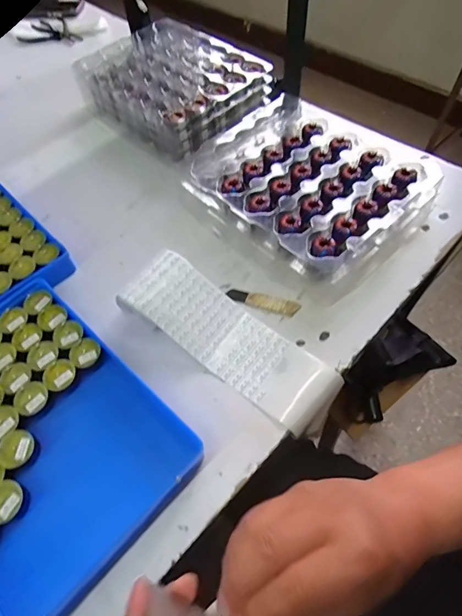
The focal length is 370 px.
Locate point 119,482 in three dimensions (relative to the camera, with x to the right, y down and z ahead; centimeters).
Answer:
(-11.8, 18.5, 39.1)

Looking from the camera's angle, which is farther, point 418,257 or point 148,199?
point 148,199

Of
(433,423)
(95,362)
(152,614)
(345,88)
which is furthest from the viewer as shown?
(345,88)

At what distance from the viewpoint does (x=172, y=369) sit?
0.455 meters

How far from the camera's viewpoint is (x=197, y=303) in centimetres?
45.7

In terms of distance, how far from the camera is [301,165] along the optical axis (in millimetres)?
540

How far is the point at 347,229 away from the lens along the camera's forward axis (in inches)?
18.26

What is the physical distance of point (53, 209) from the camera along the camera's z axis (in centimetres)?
60.4

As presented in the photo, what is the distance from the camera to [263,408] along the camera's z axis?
0.410m

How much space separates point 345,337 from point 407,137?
1.946 m

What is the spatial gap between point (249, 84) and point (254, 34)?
2220 mm

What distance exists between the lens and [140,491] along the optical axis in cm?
38.6

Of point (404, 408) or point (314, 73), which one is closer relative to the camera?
point (404, 408)

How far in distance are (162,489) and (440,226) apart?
50.6 centimetres

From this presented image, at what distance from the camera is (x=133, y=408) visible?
1.401 feet

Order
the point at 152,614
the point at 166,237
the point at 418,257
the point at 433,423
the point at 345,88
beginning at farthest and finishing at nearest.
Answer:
the point at 345,88 → the point at 433,423 → the point at 166,237 → the point at 418,257 → the point at 152,614

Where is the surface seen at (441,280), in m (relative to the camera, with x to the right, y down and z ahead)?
(0.780, -0.103, 1.367)

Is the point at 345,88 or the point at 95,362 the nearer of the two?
the point at 95,362

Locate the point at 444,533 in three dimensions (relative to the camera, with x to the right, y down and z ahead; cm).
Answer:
(14.8, 15.7, 25.7)

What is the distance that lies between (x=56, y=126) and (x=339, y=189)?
669 millimetres

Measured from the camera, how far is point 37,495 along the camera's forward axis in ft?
1.219

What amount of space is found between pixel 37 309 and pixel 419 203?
0.531 meters

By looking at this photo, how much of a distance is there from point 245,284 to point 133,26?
2.471ft
